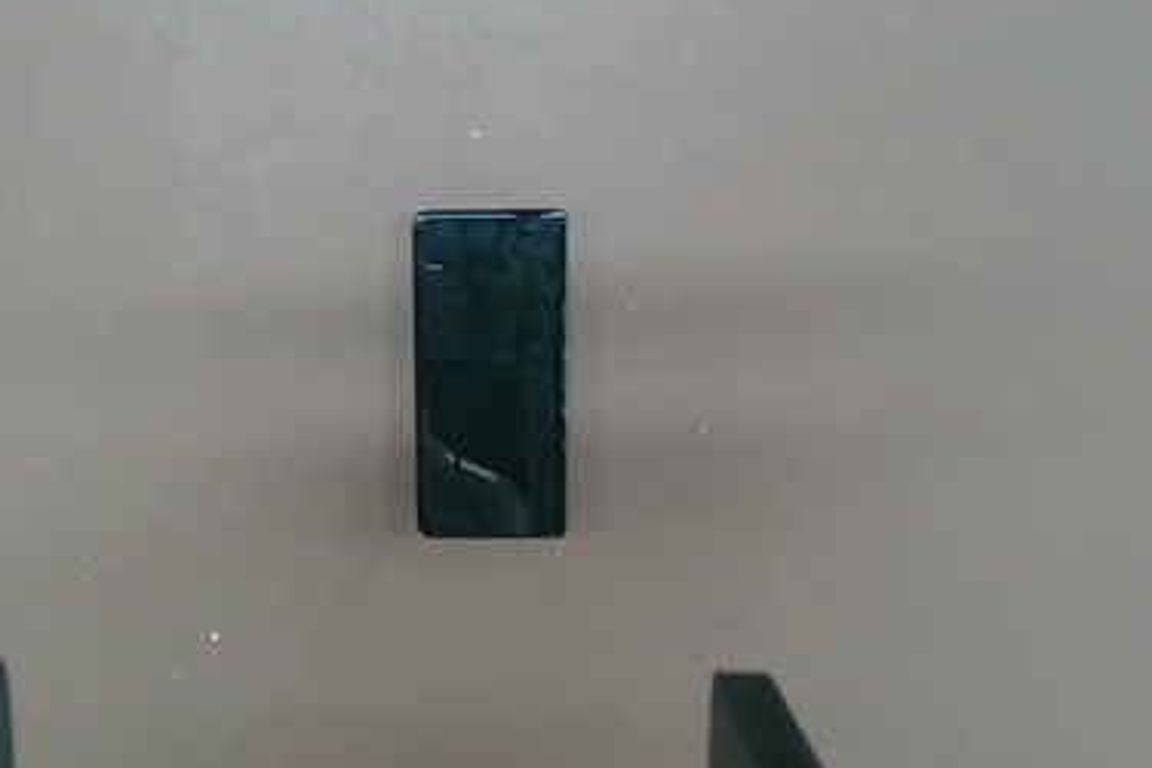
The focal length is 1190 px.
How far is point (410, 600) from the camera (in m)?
0.583
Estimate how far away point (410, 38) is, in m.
0.548
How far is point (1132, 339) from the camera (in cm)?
56.2
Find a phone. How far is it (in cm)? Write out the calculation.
Location: (486, 262)
Endpoints: (489, 210), (489, 536)
Size in pixels = 536 - 210 = 326 px
Physical size ≈ 15.6 cm
Distance = focal length * physical size / size in pixels = 1190 * 15.6 / 326 = 56.9 cm
